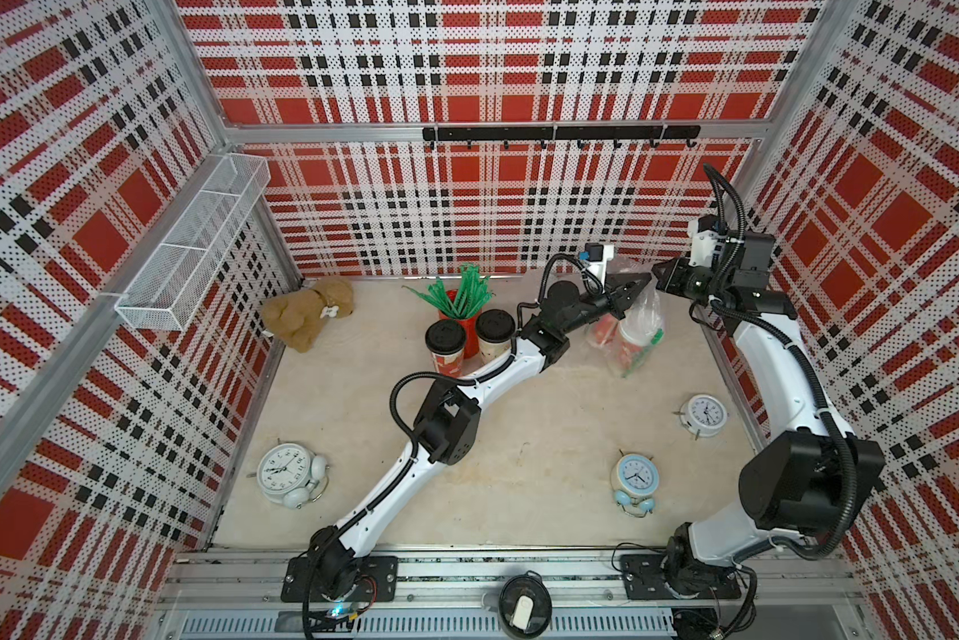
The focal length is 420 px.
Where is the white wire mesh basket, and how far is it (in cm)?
(172, 284), 70.8 cm
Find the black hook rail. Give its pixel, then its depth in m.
(497, 133), 0.896 m
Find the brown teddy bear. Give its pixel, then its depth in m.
(297, 318), 0.993 m
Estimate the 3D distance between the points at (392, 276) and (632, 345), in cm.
73.8
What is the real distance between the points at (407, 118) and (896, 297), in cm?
94.2
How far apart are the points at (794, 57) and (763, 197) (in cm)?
27.9
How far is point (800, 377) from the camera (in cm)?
48.8
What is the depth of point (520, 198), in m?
1.083
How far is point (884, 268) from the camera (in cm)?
68.2
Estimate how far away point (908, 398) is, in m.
0.647
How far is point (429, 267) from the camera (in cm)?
127.1
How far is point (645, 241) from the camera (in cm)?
119.2
